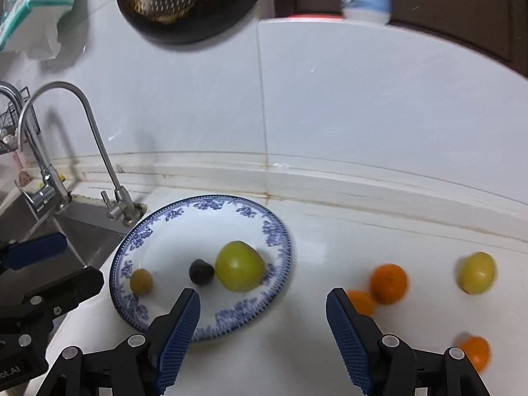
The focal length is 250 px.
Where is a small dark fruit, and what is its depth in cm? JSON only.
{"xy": [202, 271], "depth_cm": 23.9}
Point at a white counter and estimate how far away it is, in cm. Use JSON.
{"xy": [279, 390], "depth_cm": 16.8}
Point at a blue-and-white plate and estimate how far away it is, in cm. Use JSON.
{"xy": [279, 231], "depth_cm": 28.9}
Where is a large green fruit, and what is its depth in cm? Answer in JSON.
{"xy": [240, 265], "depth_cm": 21.8}
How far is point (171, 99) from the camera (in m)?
0.31
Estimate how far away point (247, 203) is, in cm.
33.3
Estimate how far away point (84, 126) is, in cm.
39.2
